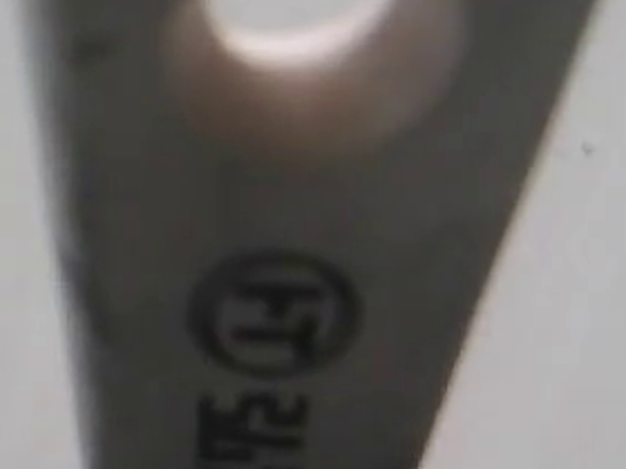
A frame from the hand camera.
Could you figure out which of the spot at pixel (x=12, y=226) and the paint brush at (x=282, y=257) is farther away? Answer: spot at pixel (x=12, y=226)
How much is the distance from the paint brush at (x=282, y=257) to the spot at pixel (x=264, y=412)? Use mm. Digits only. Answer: 15
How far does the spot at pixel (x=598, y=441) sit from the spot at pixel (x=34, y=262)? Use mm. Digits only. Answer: 222
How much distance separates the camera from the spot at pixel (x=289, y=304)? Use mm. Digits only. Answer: 65
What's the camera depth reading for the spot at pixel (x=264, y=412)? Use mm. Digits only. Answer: 72
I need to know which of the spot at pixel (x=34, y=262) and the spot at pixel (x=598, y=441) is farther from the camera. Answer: spot at pixel (x=34, y=262)
